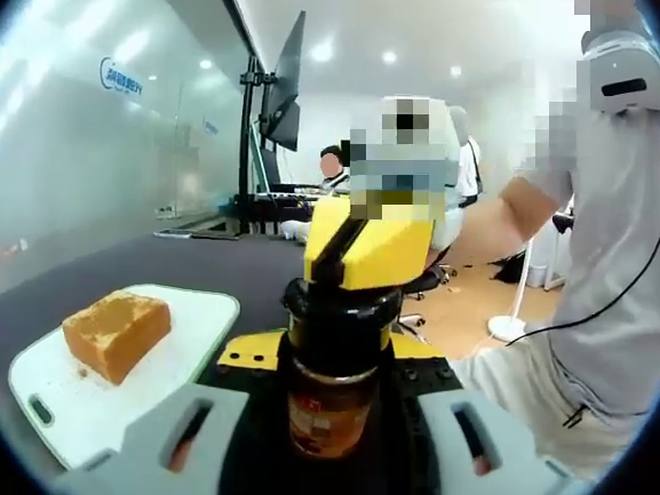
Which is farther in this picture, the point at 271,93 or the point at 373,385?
the point at 271,93

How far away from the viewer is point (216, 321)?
0.765 feet

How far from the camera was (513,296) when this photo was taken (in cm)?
173.9

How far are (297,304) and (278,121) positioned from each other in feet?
3.042

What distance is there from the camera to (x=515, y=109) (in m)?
1.900

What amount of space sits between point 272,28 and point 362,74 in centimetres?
116.4

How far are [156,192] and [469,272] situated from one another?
2.865 m

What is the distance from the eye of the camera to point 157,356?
15.8 cm

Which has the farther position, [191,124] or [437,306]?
[437,306]

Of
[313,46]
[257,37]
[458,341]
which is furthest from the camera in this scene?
[313,46]

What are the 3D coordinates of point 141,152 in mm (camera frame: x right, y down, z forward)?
(-699, -337, 637)

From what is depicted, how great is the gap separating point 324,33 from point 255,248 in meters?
2.163

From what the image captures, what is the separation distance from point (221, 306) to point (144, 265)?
0.899 ft

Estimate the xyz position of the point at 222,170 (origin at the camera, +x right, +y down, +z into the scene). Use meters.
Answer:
(-0.747, -0.523, 1.498)

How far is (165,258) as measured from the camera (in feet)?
1.443

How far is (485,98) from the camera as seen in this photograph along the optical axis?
2160 millimetres

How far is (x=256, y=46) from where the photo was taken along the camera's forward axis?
5.300 feet

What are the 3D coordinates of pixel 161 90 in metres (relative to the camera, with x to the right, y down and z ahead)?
(-0.695, -0.630, 0.652)

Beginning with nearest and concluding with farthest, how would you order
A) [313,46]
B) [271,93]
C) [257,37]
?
[271,93] → [257,37] → [313,46]

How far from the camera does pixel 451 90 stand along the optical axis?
2216 millimetres

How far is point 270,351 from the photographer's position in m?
0.088

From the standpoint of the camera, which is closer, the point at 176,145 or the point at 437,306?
the point at 176,145

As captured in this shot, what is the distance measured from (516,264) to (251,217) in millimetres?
2669
